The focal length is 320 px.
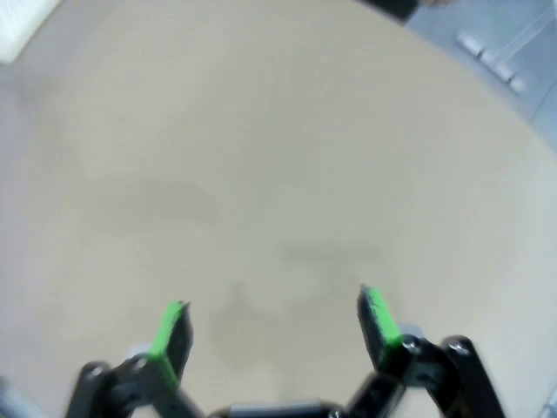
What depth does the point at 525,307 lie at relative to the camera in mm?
220

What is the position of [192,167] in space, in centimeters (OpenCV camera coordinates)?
(-7.1, -4.5, 27.7)

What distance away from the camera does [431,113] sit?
253 mm

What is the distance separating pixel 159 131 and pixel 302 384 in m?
0.266

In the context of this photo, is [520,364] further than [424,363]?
Yes

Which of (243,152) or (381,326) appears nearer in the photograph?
(381,326)

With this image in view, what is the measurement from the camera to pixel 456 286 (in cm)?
23.5

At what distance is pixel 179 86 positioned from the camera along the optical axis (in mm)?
289

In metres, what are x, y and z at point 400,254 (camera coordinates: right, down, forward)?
(0.106, 0.031, 0.245)

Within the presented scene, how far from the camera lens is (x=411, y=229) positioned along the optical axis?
0.808 ft

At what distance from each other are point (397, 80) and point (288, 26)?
0.121 metres

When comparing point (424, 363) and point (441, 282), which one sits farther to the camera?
point (441, 282)

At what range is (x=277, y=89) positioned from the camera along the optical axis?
274 mm

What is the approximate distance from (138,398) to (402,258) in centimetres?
21.9

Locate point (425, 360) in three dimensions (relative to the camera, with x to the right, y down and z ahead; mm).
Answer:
(53, 49, 92)

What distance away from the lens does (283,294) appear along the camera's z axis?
0.835 ft

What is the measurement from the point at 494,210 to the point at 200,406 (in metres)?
0.326

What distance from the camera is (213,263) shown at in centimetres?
26.6

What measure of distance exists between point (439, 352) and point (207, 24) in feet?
1.144

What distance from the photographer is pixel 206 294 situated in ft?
0.865
